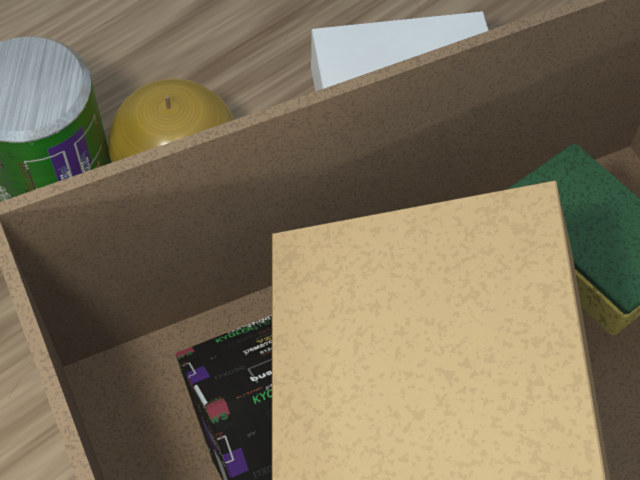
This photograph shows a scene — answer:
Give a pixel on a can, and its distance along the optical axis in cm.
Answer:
[46,116], 62.0 cm

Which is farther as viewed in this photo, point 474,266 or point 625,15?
point 625,15

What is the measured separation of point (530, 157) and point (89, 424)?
307 millimetres

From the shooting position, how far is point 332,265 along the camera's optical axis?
1.808ft

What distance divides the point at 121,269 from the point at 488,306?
0.659 feet

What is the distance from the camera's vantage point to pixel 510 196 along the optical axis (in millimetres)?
542

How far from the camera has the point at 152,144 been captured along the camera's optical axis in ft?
2.177

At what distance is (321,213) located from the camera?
64.4 cm

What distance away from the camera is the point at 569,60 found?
62.4 centimetres

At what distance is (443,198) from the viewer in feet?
2.277

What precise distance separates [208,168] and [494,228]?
0.142 meters

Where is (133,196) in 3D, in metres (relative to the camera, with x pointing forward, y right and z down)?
(0.551, -0.090, -0.021)

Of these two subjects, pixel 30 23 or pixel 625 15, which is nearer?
pixel 625 15

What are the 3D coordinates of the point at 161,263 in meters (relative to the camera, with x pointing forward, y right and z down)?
(0.614, -0.085, 0.013)

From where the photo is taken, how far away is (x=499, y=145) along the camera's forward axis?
0.669m

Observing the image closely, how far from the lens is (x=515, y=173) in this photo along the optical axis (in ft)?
2.324

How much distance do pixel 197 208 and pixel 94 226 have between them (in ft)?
0.181

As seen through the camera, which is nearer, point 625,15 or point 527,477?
point 527,477
